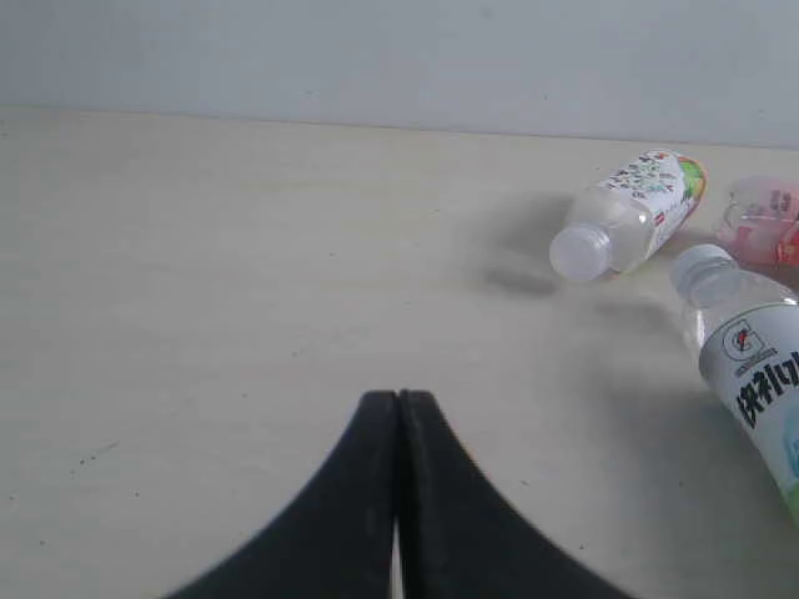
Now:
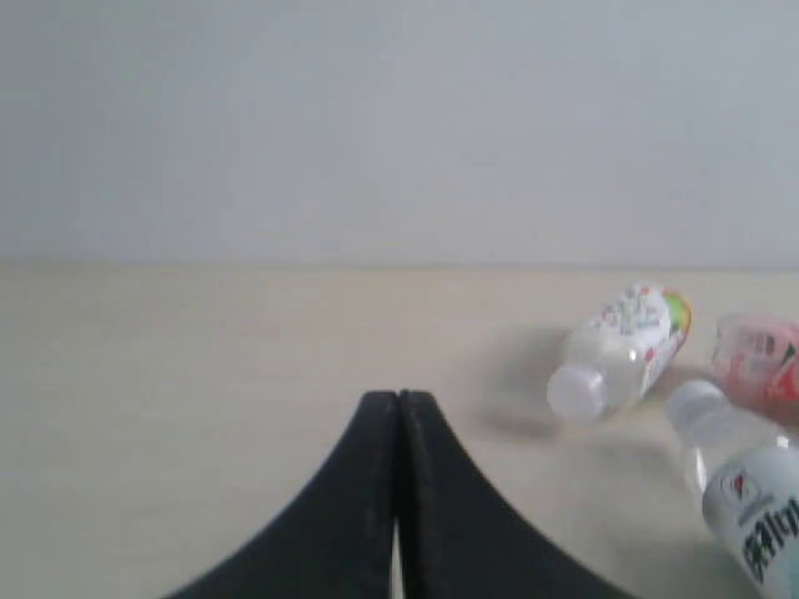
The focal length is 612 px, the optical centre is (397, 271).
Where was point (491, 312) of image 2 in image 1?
[496, 175]
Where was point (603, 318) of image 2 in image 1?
[615, 180]
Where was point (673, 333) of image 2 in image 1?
[685, 199]
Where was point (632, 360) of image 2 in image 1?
[641, 222]
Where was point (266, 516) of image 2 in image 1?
[266, 358]
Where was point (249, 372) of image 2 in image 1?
[246, 225]
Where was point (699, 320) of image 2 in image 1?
[711, 187]
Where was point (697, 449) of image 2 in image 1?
[698, 309]
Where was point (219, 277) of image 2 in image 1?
[212, 131]
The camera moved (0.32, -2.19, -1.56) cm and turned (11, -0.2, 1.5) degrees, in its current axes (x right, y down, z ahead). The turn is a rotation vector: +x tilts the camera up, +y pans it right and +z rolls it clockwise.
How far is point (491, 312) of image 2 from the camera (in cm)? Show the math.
Match in image 1: (496, 175)
Lens distortion: small
Corrected for the turn = (496, 175) rotated by (-11, 0.2, -1.5) degrees = (496, 291)
Parallax in y = 291 − 312 = -21 px
Pixels from centre = 291 − 271 = 20 px
Depth = (focal length × move down − pixels from centre × move ahead) / parallax = (612 × (-2.19) − 20 × (-1.56)) / (-21) = (-1340.28 − (-31.2)) / (-21) = -1309.08 / (-21) = 62.3 cm
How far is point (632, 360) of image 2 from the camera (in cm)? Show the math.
Match in image 1: (641, 222)
Lens distortion: small
Corrected for the turn = (641, 222) rotated by (-11, 0.2, -1.5) degrees = (644, 333)
Parallax in y = 333 − 360 = -27 px
Pixels from centre = 333 − 271 = 62 px
Depth = (focal length × move down − pixels from centre × move ahead) / parallax = (612 × (-2.19) − 62 × (-1.56)) / (-27) = (-1340.28 − (-96.72)) / (-27) = -1243.56 / (-27) = 46.1 cm
